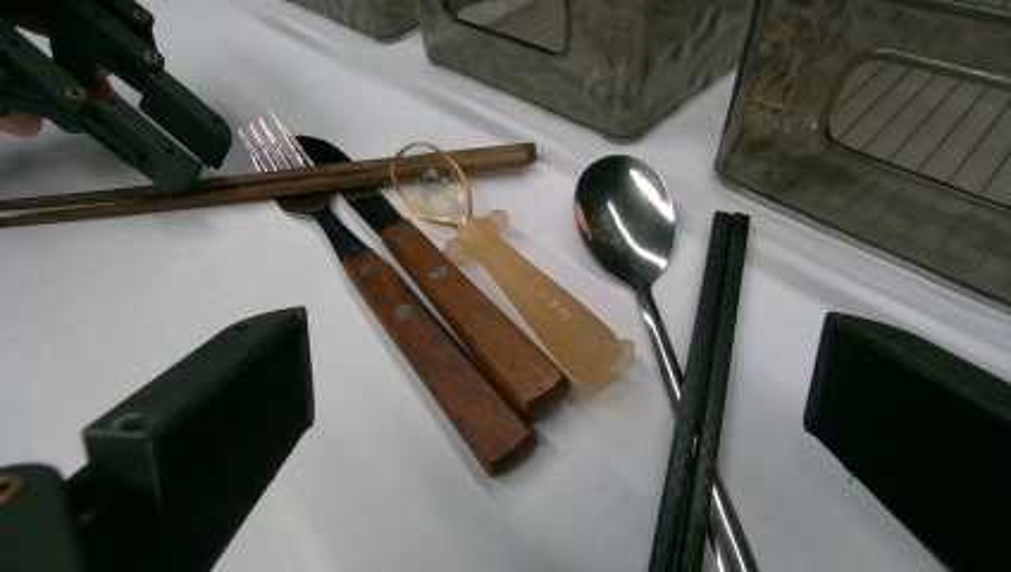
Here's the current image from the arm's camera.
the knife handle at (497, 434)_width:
1.4 centimetres.
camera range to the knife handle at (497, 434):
13.7 centimetres.
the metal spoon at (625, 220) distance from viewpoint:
18.5 centimetres.
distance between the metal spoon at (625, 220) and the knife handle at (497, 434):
9.1 centimetres.
